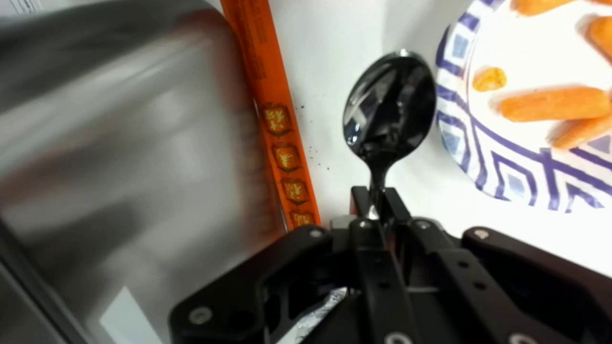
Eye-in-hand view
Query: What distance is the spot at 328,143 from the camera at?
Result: 0.234 m
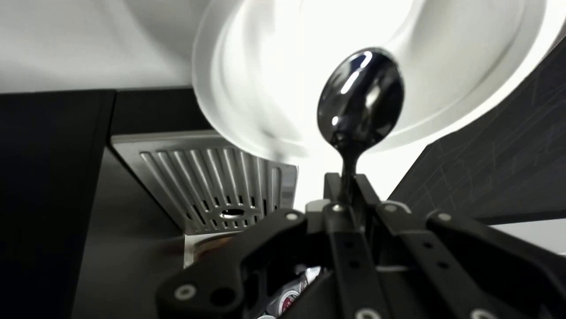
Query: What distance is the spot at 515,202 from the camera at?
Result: 3.148 m
